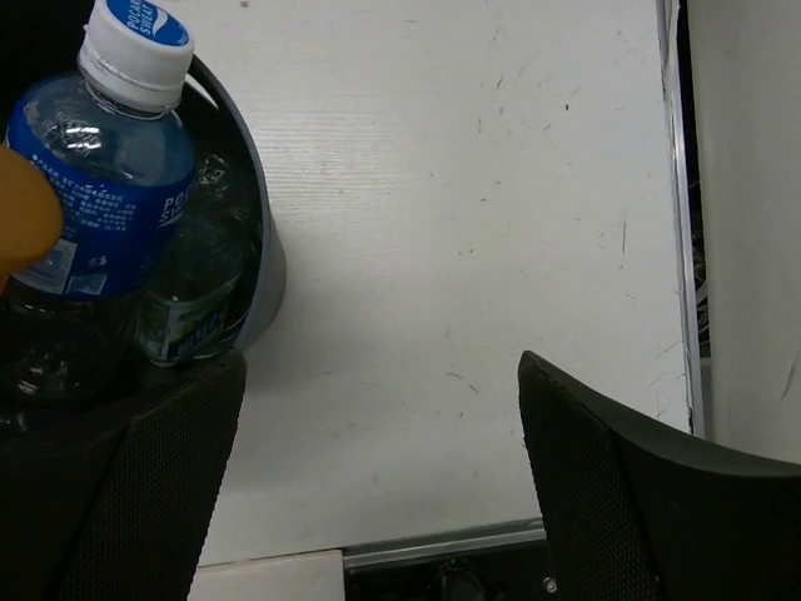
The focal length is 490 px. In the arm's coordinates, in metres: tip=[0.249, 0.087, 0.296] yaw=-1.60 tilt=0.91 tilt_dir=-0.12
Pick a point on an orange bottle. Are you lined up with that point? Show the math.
Orange bottle: at (23, 219)
Going straight down, the gripper lands at: (357, 331)
Offset right in the picture ≈ -0.109 m
Offset up in the picture ≈ 0.043 m
Picture right, in the arm's axes = (cos(yaw), sin(yaw)) = (cos(-1.60), sin(-1.60)) = (-0.029, -1.000)
Picture up, in the arm's axes = (-sin(yaw), cos(yaw)) = (1.000, -0.029)
Move = offset right * picture right + offset up * picture up = -0.109 * (-0.029, -1.000) + 0.043 * (1.000, -0.029) = (0.046, 0.108) m
New position = tip + move = (0.249, 0.087) + (0.046, 0.108) = (0.295, 0.195) m
Length of the move = sqrt(0.046^2 + 0.108^2) = 0.117 m
Lined up (within 0.02 m)? 0.117 >= 0.02, so no
